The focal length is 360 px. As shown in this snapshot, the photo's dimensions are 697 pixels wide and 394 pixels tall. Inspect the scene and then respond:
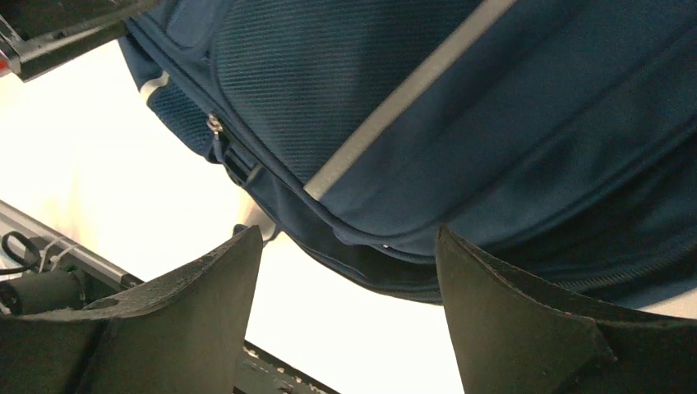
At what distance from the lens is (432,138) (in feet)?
0.505

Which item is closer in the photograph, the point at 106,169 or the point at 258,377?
the point at 258,377

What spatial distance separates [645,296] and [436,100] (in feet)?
0.401

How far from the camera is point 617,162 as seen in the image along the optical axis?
14.3 cm

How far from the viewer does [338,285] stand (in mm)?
275

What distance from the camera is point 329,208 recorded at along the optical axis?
7.28 inches

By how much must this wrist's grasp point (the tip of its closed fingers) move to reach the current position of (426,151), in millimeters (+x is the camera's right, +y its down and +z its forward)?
(35, -37, 8)

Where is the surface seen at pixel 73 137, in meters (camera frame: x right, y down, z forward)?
(-0.313, -0.067, 0.394)

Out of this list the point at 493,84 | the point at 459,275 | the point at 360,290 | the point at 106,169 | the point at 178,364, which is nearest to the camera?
the point at 178,364

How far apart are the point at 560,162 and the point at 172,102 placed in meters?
0.261

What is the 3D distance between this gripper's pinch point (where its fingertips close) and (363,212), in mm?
34

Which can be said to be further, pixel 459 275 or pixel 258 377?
pixel 258 377

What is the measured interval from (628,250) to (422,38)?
0.123 meters

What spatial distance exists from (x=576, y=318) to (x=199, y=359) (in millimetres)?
84

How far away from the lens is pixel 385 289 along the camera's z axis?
197mm

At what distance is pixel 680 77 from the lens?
12.9 centimetres

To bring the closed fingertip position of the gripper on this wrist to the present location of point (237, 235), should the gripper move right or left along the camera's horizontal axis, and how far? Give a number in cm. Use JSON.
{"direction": "left", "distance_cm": 4.0}

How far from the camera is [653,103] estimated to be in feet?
0.440

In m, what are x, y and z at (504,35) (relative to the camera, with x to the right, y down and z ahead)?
(0.058, -0.061, 0.133)

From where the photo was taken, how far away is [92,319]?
0.054m

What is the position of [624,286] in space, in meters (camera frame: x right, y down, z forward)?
(0.117, 0.039, 0.150)

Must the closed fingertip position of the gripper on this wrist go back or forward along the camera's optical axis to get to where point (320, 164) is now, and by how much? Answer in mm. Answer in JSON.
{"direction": "forward", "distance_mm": 26}

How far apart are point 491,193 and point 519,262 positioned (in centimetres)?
3.9

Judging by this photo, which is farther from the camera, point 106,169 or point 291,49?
point 106,169

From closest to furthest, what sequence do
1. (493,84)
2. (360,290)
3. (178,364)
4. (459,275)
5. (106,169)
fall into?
(178,364), (459,275), (493,84), (360,290), (106,169)

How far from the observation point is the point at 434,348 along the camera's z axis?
248 mm

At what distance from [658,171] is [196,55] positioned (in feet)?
0.781
